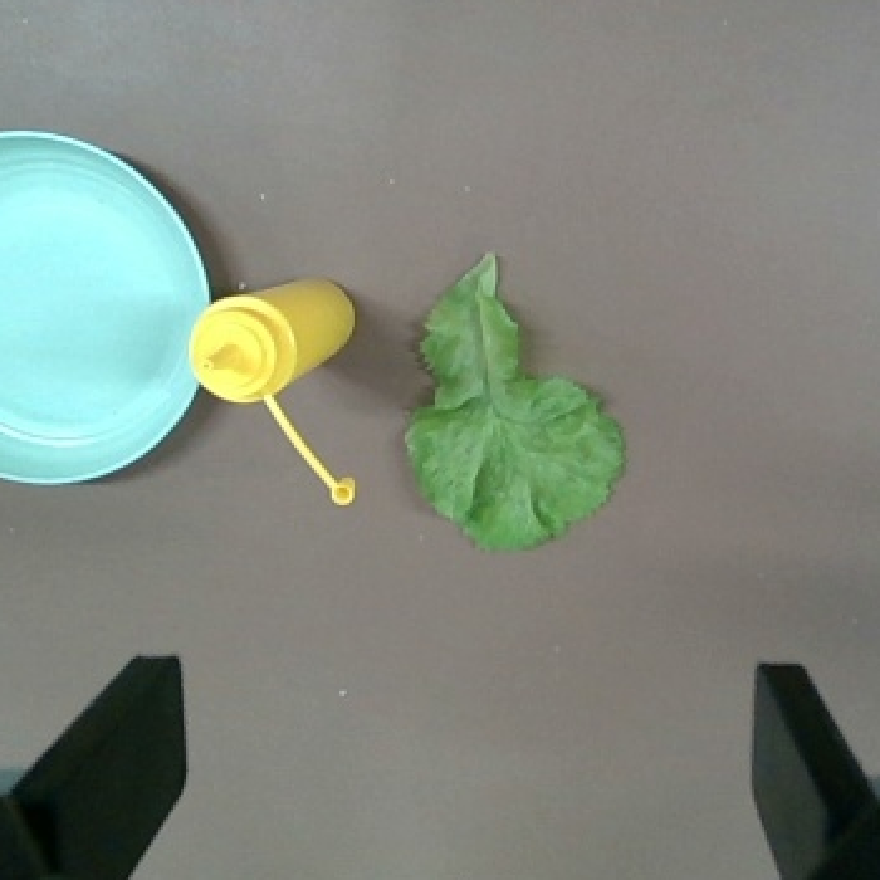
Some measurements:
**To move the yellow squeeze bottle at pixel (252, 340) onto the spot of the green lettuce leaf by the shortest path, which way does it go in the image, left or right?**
right

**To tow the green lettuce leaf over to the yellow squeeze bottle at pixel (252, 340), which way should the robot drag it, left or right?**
left

